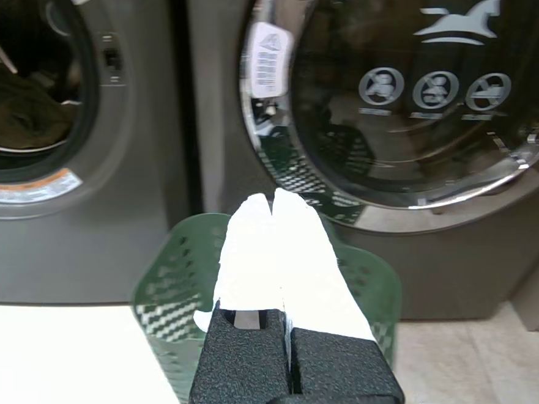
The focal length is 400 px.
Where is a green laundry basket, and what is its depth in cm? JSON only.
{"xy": [172, 293], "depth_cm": 73.6}
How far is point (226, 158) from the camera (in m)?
0.66
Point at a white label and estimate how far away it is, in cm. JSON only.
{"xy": [270, 38], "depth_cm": 51.1}
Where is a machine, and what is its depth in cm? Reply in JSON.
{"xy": [423, 111], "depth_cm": 56.8}
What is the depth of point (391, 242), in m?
0.74
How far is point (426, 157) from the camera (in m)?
0.62
